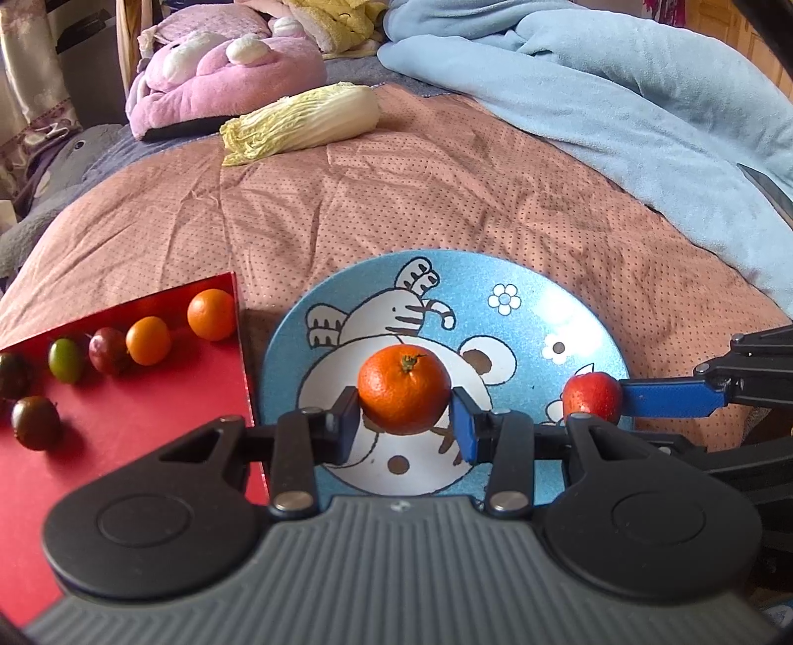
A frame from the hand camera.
less depth (the red tray at (117, 419) vs the orange at (403, 381)): orange
distance the orange at (403, 381) to the plate at (510, 337) (mm): 121
the plate at (510, 337) depth (from camera) (mm): 239
the orange at (403, 381) aperture needed (mm): 38
